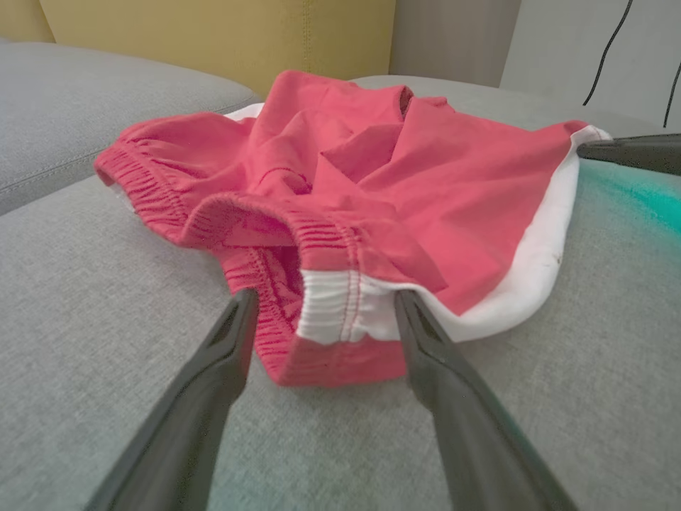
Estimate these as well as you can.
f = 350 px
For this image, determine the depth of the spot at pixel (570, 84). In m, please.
about 0.854 meters
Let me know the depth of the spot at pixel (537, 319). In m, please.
about 0.153 meters
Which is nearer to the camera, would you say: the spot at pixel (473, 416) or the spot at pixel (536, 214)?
the spot at pixel (473, 416)
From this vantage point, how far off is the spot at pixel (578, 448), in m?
about 0.114 meters
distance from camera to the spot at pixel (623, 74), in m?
about 0.792 meters
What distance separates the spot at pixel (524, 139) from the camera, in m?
about 0.246 meters
